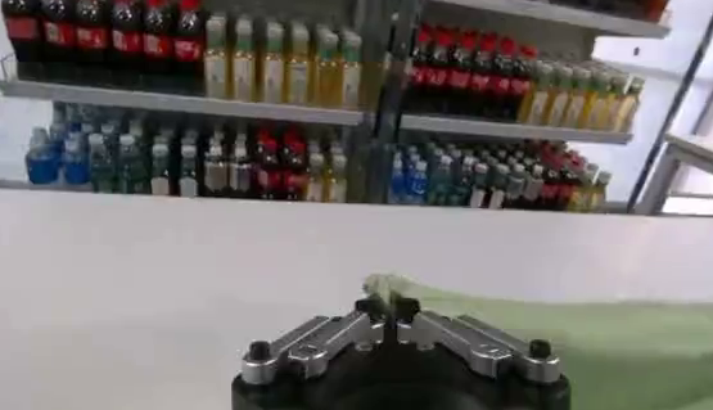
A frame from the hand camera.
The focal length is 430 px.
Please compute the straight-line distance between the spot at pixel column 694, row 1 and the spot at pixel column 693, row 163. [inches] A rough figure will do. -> 49
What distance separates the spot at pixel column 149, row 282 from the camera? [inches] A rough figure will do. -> 15
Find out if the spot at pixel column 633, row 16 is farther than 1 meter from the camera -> Yes
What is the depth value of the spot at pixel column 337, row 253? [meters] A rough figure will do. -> 0.45
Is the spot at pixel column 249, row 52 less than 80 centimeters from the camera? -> No
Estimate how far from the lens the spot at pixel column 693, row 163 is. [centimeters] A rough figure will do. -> 128
